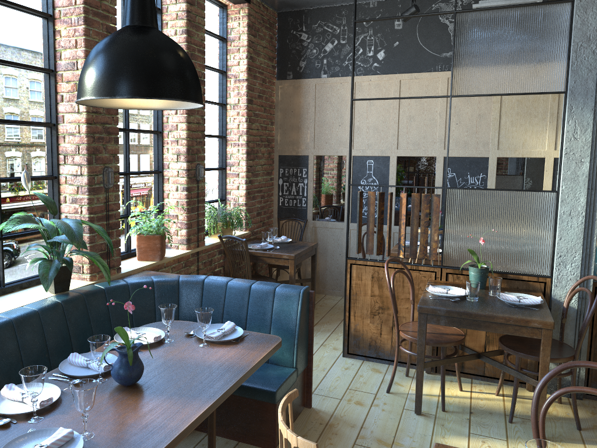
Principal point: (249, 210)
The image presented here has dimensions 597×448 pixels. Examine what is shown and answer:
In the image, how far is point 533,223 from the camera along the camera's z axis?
3.60m

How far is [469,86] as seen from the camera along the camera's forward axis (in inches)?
145

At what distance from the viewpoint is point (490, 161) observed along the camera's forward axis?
5235 mm

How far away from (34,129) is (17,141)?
155mm

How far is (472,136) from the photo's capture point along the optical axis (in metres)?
5.29

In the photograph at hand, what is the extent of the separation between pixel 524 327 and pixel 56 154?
308 cm

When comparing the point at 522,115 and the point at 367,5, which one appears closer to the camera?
the point at 522,115

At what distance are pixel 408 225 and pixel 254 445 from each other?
11.2 feet

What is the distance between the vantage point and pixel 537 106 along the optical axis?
5.02 meters

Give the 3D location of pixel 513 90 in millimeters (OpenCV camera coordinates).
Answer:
(1835, -838, 3572)

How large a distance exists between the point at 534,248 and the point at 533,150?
6.15 ft

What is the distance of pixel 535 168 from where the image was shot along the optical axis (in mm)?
5084

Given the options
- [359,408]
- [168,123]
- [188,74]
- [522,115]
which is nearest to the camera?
[188,74]

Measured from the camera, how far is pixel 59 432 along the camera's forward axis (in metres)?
1.79

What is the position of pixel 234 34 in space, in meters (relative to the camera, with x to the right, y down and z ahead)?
(-0.17, -1.86, 5.42)

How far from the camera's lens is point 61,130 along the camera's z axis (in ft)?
11.0

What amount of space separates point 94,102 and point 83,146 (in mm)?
1101

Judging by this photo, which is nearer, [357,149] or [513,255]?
[513,255]

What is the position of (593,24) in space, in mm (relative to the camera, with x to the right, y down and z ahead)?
(2202, -1195, 3292)

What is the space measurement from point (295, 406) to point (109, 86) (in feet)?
7.49

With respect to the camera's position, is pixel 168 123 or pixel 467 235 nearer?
pixel 467 235

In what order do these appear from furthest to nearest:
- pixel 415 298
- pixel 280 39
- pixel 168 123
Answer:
pixel 280 39, pixel 168 123, pixel 415 298

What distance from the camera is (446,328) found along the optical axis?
3628 mm
